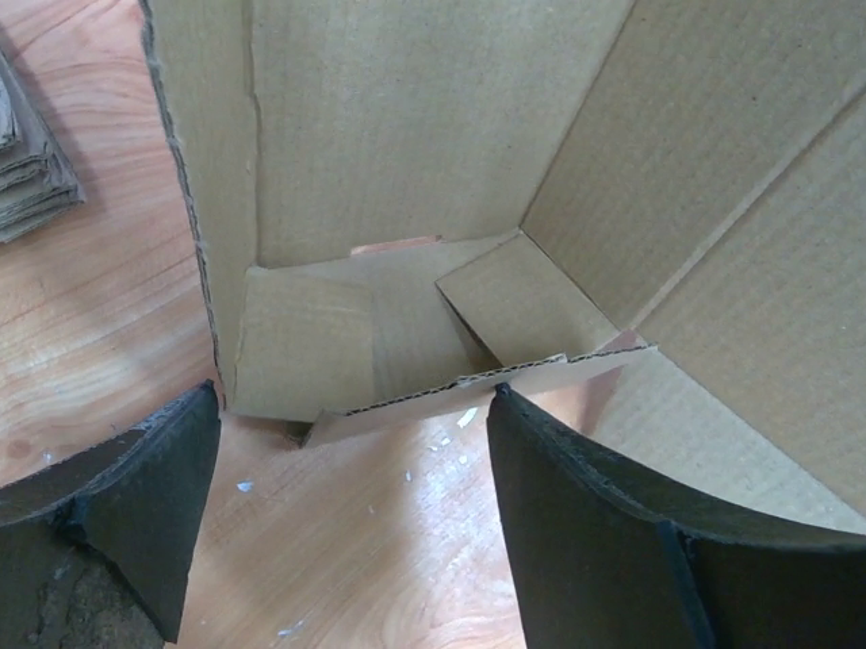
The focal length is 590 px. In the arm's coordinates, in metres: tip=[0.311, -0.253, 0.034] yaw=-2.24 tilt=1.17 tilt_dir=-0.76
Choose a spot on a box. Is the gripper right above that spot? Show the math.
Box: pixel (502, 181)
Spot straight below the gripper: (349, 401)
Offset right in the picture ≈ 0.037 m
Offset up in the picture ≈ 0.059 m
Picture right, in the arm's axes = (cos(yaw), sin(yaw)) = (cos(-2.24), sin(-2.24)) = (-0.620, -0.784)
Picture up, in the arm's axes = (-sin(yaw), cos(yaw)) = (0.784, -0.620)
Move = offset right · picture right + offset up · picture up = 0.037 · (-0.620, -0.784) + 0.059 · (0.784, -0.620) = (0.023, -0.066) m
New position = tip + move = (0.311, -0.253) + (0.023, -0.066) = (0.334, -0.319) m
Distance to move = √(0.023² + (-0.066)²) = 0.070 m
Lined up (within 0.02 m)? 0.070 ≥ 0.02, so no
